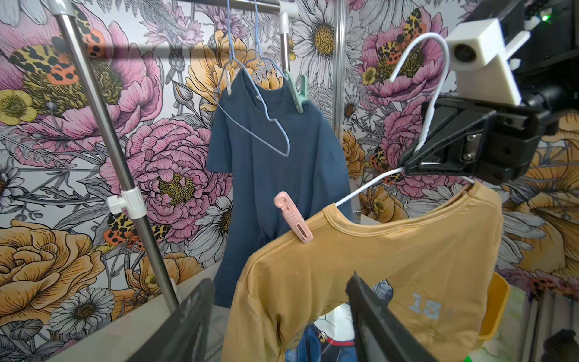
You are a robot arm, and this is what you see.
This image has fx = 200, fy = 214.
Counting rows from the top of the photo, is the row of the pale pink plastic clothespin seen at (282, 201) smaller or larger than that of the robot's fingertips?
The row number is smaller for the pale pink plastic clothespin seen at (282, 201).
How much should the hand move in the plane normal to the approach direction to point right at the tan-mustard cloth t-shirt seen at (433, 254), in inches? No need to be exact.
You'd move 8 inches to the right and 4 inches down.
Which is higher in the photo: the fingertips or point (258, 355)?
In the photo, the fingertips appear higher than point (258, 355).
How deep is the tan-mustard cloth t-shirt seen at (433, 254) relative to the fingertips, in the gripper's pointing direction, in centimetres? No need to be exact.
Around 13 centimetres forward.
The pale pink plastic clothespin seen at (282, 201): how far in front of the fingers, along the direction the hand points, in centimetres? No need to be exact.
About 10 centimetres.
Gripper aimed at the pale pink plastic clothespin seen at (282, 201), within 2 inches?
Yes
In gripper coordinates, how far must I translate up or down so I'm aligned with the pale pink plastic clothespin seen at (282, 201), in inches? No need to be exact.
Go 1 inch down.
